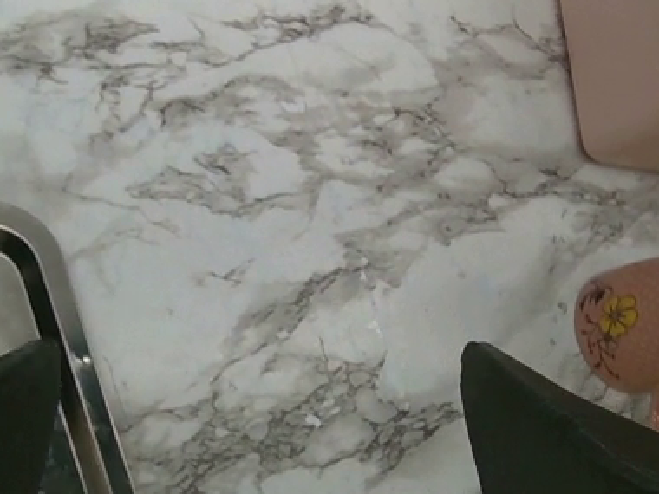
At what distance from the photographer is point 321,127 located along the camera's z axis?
0.407 meters

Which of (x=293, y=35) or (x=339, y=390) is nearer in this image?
(x=339, y=390)

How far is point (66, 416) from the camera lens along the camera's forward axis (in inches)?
11.89

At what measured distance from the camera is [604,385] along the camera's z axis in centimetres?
43.2

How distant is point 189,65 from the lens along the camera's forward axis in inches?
15.15

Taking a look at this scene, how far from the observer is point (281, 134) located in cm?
39.4

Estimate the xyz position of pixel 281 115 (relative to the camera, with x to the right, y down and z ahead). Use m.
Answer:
(-0.028, -0.077, 0.398)

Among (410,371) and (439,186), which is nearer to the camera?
(410,371)

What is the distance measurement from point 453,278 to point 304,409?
4.91 inches

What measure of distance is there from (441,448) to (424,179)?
0.160 metres

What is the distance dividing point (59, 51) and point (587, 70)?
342 millimetres

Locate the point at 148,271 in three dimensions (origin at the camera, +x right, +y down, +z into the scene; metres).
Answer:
(-0.092, 0.012, 0.341)

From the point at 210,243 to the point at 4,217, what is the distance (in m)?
0.102

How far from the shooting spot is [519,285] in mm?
430

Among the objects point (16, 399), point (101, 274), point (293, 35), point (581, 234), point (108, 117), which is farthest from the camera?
point (581, 234)

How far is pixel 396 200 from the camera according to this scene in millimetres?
412

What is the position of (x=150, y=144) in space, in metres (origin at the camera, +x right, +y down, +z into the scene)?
(-0.096, -0.055, 0.361)

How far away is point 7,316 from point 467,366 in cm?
23.9

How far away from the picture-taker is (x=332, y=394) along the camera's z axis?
36.0cm

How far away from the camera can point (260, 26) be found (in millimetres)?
411

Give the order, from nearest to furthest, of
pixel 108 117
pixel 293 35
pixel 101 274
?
pixel 101 274, pixel 108 117, pixel 293 35

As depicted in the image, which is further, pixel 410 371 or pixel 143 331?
pixel 410 371

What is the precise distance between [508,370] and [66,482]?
9.62 inches
